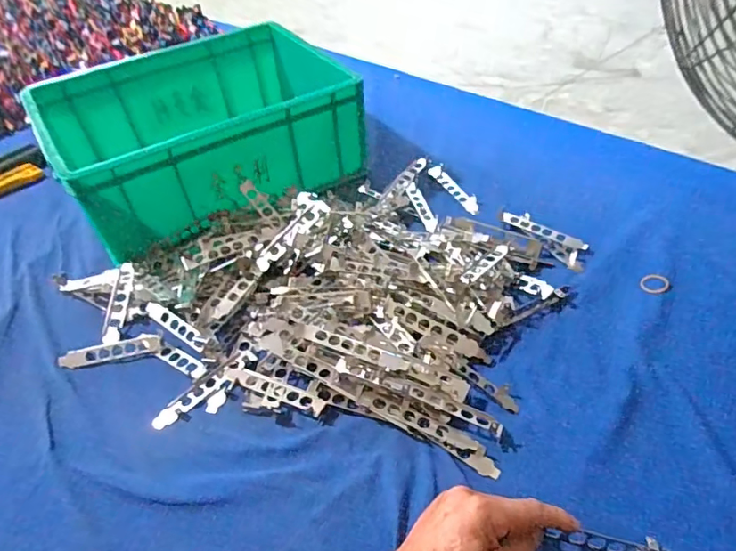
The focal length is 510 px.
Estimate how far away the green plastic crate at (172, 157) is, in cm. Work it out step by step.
Opposite edges: (61, 183), (358, 75)
Actual size ≈ 47.1 cm
Apparent size = √((358 − 61)² + (183 − 75)²) = 316 px
Distance from the camera = focal length × actual size ÷ apparent size = 510 × 47.1 ÷ 316 = 76.0 cm
